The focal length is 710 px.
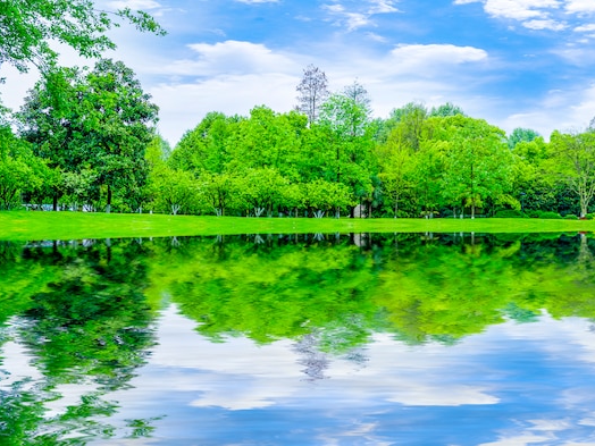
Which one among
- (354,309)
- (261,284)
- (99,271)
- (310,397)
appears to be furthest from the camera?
(99,271)

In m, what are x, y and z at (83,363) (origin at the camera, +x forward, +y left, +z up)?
(7.71, 2.33, -1.53)

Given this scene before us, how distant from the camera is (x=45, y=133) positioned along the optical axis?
219 feet

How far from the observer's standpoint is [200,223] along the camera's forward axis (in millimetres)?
56338

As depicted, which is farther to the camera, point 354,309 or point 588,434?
point 354,309

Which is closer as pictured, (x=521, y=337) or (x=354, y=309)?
(x=521, y=337)

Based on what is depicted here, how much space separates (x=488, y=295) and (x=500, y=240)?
26.9m

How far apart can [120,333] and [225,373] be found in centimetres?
289

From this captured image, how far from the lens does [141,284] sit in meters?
15.9

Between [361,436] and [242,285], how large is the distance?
10.5 metres

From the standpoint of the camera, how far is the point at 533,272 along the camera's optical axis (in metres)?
18.7

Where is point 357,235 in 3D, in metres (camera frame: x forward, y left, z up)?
(46.21, -3.89, -0.81)

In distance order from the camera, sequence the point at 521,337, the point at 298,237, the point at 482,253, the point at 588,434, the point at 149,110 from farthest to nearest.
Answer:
the point at 149,110 > the point at 298,237 > the point at 482,253 > the point at 521,337 > the point at 588,434

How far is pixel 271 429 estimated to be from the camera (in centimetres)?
549

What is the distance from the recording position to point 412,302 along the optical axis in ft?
41.9

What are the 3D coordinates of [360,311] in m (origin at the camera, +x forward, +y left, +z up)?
(11.66, -1.04, -1.46)

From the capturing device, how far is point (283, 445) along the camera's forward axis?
5.11 m

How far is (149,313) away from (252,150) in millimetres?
65403

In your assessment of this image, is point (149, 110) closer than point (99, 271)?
No

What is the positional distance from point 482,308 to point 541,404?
6.17 meters

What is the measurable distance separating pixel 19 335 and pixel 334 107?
68.9 m

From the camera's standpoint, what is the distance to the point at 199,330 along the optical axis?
990cm

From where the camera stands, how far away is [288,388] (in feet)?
22.0
